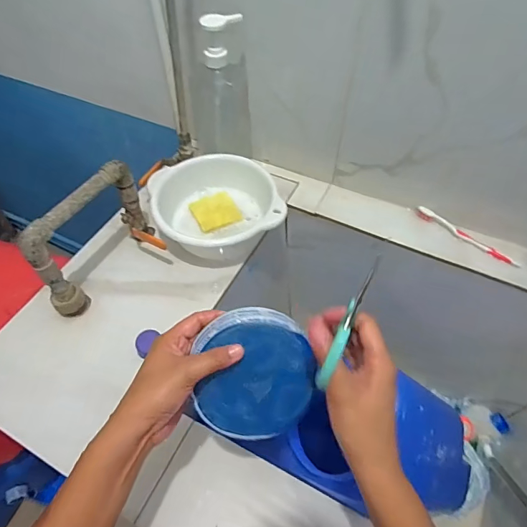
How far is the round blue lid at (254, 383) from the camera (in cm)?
38.1
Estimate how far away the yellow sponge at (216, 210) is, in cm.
69.7
